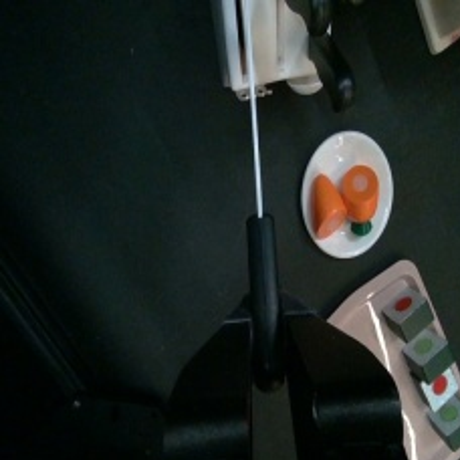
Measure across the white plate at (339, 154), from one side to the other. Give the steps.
Real size ≈ 9.6 cm
Edges: (301, 194), (392, 194)
Apparent size = 392 − 301 = 91 px
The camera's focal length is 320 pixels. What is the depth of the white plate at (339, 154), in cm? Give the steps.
Distance from the camera = focal length × real size ÷ apparent size = 320 × 9.6 ÷ 91 = 33.8 cm
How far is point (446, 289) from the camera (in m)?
0.36
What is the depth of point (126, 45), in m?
0.29
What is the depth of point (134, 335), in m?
0.34
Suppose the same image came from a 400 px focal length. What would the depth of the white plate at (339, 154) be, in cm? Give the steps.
Distance from the camera = focal length × real size ÷ apparent size = 400 × 9.6 ÷ 91 = 42.2 cm
